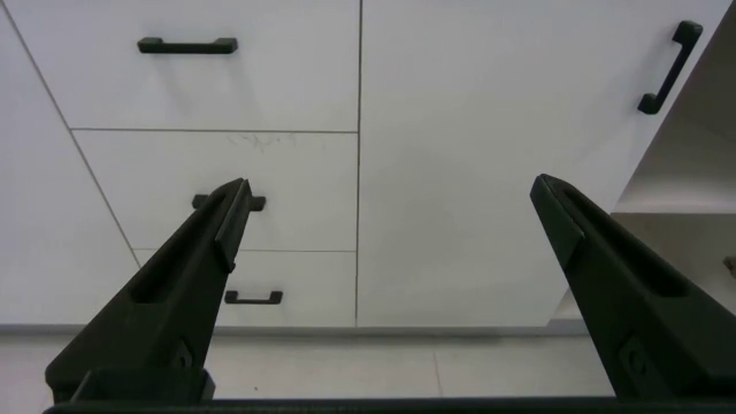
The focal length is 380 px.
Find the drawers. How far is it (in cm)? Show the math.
Pixel: (219, 85)
Opposite edges: (38, 65), (357, 65)
Span in pixels = 357 - 38 = 319 px
True span ≈ 37.6 cm
Distance from the camera = focal length * true span / span in pixels = 380 * 37.6 / 319 = 44.8 cm
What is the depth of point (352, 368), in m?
0.790
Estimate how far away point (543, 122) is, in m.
0.485
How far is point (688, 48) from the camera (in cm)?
41.1
